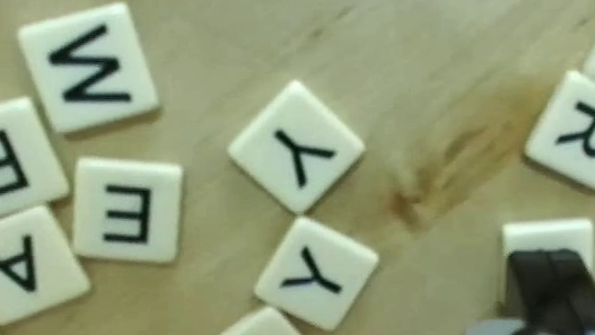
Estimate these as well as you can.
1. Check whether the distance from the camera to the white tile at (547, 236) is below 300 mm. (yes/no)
Yes
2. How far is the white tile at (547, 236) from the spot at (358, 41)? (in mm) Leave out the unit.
56
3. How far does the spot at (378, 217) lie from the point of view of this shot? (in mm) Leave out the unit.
164
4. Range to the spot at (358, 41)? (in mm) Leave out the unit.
155
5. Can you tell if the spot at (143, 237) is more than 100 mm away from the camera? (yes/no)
Yes
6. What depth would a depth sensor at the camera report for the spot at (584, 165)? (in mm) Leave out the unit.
161
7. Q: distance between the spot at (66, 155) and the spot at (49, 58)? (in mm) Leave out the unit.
18
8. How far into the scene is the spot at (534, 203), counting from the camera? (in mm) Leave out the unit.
165
